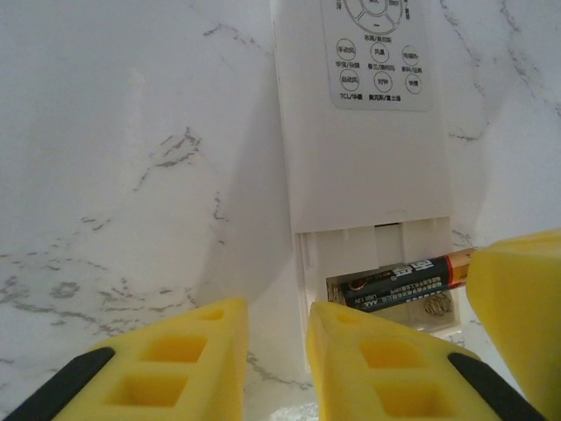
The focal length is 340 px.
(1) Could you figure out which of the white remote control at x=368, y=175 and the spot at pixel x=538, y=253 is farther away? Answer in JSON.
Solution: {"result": "white remote control at x=368, y=175"}
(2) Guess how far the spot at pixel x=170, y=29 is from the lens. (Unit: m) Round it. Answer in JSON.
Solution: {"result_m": 0.10}
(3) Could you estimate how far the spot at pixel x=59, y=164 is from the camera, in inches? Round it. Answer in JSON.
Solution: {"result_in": 3}
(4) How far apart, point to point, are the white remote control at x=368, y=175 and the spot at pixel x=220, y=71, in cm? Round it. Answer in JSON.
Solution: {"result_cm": 5}
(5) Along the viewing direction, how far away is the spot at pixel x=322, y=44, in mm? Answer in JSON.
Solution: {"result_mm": 91}
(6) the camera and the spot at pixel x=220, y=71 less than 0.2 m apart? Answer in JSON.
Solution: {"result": true}
